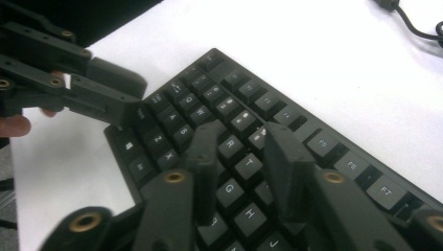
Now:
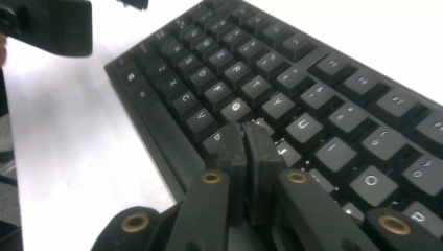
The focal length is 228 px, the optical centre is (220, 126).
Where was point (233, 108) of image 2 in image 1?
[227, 189]
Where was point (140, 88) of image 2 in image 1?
[137, 157]
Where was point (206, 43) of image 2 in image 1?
[200, 112]
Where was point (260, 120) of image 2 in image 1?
[253, 205]
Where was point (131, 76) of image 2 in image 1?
[129, 145]
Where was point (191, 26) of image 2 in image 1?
[186, 91]
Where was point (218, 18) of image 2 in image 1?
[212, 83]
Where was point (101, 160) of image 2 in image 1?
hidden
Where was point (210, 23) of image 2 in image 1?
[204, 88]
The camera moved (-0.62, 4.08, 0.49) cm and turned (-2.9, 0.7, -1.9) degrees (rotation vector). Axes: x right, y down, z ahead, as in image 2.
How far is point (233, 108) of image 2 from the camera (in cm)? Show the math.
Match in image 1: (227, 189)
Lens distortion: small
With the camera's turn undone = (227, 189) rotated by (2.9, -0.7, 1.9) degrees = (222, 177)
Parallax in y = 177 - 108 = 69 px
Pixels from centre = 177 - 126 = 51 px
Depth = (focal length * move down - pixels from centre * move ahead) / parallax = (228 * 4.08 - 51 * 0.49) / 69 = (930.24 - 24.99) / 69 = 905.25 / 69 = 13.1 cm
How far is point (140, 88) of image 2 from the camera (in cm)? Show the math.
Match in image 1: (137, 157)
Lens distortion: small
With the camera's turn undone = (137, 157) rotated by (2.9, -0.7, 1.9) degrees = (133, 143)
Parallax in y = 143 - 88 = 55 px
Pixels from centre = 143 - 126 = 17 px
Depth = (focal length * move down - pixels from centre * move ahead) / parallax = (228 * 4.08 - 17 * 0.49) / 55 = (930.24 - 8.33) / 55 = 921.91 / 55 = 16.8 cm
